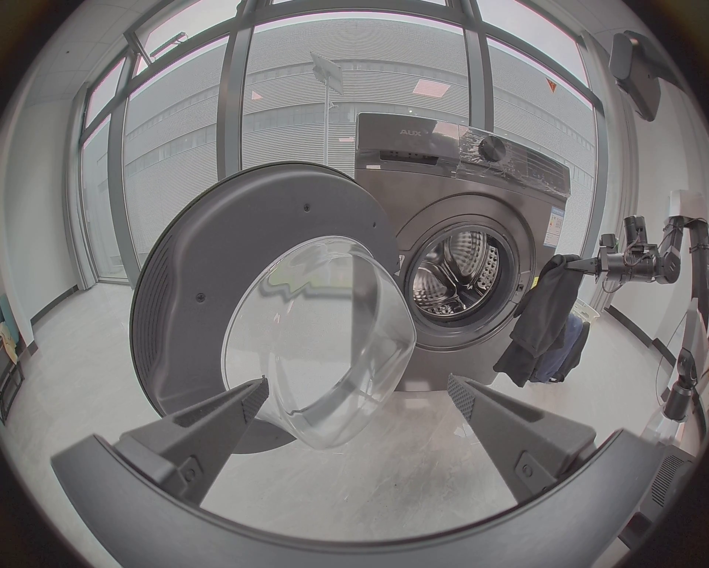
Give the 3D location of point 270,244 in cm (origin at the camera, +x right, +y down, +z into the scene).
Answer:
(-7.7, -3.6, 16.7)

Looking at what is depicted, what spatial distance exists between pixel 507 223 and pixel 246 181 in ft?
1.743

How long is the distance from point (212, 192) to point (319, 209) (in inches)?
4.17

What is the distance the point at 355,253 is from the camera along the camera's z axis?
245 mm

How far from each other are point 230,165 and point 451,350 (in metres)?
1.421

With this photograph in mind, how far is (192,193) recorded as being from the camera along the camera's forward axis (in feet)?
3.171

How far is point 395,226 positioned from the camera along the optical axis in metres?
0.407

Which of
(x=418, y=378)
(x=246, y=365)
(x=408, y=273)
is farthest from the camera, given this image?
(x=418, y=378)

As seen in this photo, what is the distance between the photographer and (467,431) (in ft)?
1.618

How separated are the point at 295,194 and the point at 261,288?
95 millimetres

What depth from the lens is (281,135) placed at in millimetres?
924

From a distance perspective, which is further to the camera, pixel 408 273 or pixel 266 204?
pixel 408 273

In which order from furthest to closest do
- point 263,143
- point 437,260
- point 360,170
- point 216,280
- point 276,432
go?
point 263,143 → point 437,260 → point 360,170 → point 276,432 → point 216,280

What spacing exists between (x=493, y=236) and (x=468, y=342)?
336mm

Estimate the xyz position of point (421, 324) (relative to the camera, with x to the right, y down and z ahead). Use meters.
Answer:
(0.189, 0.114, 0.516)

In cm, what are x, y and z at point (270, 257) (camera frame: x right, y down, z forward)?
(-7.9, -2.4, 17.2)

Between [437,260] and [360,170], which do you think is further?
[437,260]

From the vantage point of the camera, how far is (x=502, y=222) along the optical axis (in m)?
0.384

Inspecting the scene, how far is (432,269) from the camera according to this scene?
75.1cm

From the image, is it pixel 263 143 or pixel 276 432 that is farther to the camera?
pixel 263 143

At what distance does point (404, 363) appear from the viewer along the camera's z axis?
301 mm

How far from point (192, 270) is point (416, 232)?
0.409 metres

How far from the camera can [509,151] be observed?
0.987ft
